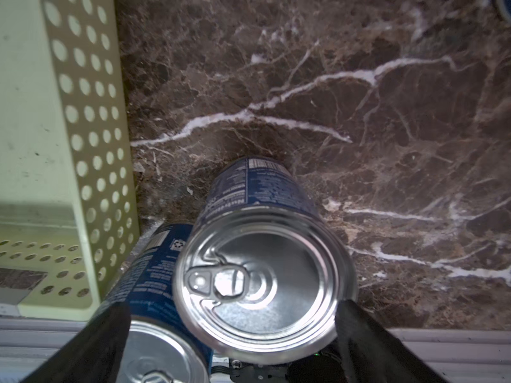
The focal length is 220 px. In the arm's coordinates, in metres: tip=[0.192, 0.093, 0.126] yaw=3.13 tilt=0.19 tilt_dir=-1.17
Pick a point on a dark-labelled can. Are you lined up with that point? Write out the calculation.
Dark-labelled can: pixel (264, 274)
Spot straight below the gripper: (231, 307)
Gap right in the image ≈ 0.015 m
Gap up in the image ≈ 0.015 m
Image right, in the arm's axes = (cos(yaw), sin(yaw)) = (cos(3.13), sin(3.13)) = (-1.000, 0.012)
Image up, in the arm's axes = (-sin(yaw), cos(yaw)) = (-0.012, -1.000)
Move = gap right × image right + gap up × image up = 0.015 × (-1.000, 0.012) + 0.015 × (-0.012, -1.000) = (-0.015, -0.015) m
Goal = tip + move = (0.192, 0.093) + (-0.015, -0.015) = (0.177, 0.078) m
Distance to move = √((-0.015)² + (-0.015)²) = 0.021 m
Lined up (within 0.02 m)? 0.021 ≥ 0.02, so no
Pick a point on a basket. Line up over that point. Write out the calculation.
Basket: pixel (32, 220)
Spot straight below the gripper: (231, 307)
Gap right in the image ≈ -0.225 m
Gap up in the image ≈ -0.018 m (measured parallel to the ground, though from here the point appears above the landing spot)
Image right, in the arm's axes = (cos(yaw), sin(yaw)) = (cos(3.13), sin(3.13)) = (-1.000, 0.012)
Image up, in the arm's axes = (-sin(yaw), cos(yaw)) = (-0.012, -1.000)
Move = gap right × image right + gap up × image up = -0.225 × (-1.000, 0.012) + (-0.018) × (-0.012, -1.000) = (0.225, 0.015) m
Goal = tip + move = (0.192, 0.093) + (0.225, 0.015) = (0.417, 0.108) m
Distance to move = √(0.225² + 0.015²) = 0.225 m
Lined up before the move (within 0.02 m)? 0.225 ≥ 0.02, so no
